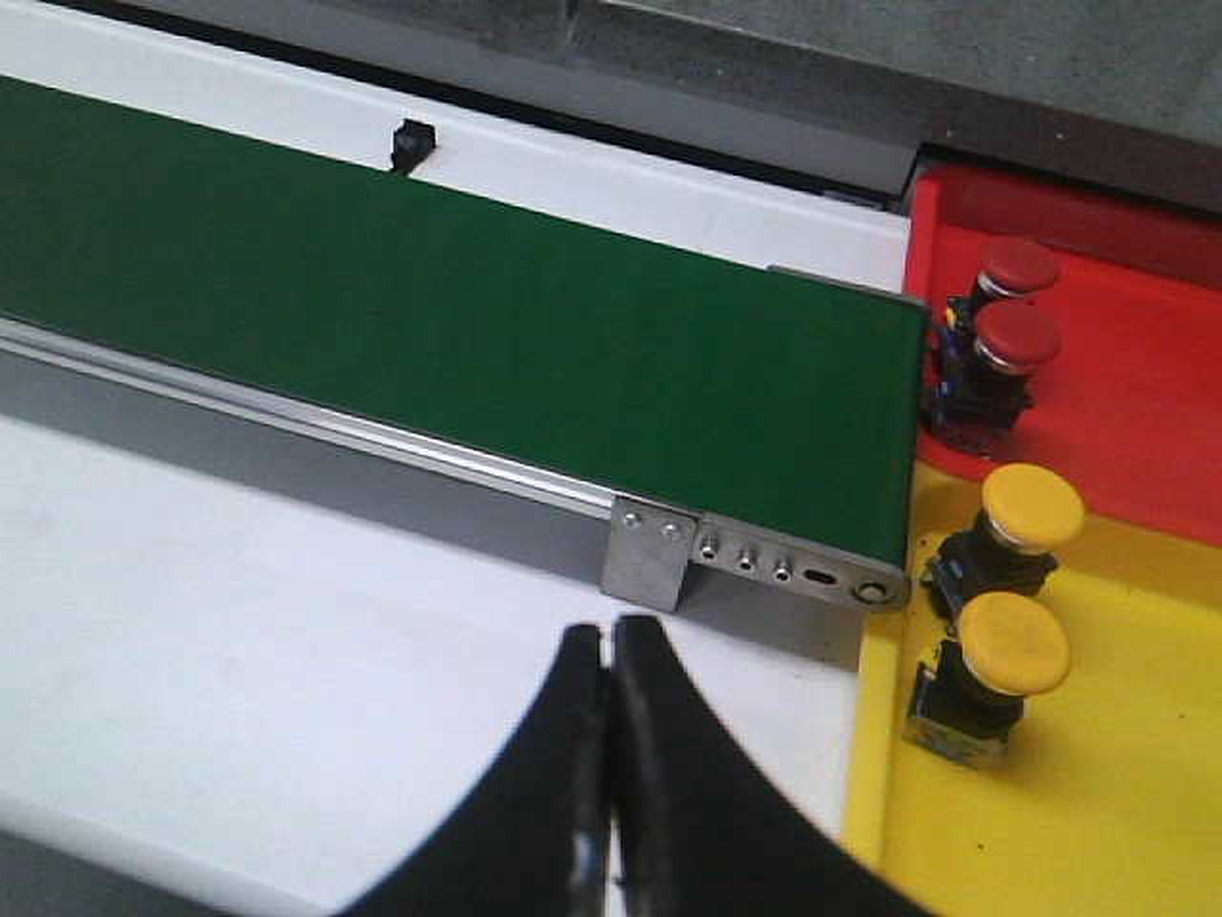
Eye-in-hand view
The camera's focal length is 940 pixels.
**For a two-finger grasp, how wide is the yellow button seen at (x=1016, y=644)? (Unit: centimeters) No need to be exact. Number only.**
4

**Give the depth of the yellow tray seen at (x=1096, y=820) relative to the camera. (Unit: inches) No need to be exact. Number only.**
14

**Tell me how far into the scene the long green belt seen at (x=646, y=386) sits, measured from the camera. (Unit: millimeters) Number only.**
389

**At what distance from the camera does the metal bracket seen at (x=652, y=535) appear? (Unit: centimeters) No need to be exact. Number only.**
36

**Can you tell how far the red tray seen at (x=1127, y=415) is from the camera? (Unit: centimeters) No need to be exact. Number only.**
50

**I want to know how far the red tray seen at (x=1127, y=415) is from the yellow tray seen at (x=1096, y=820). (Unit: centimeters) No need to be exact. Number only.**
23

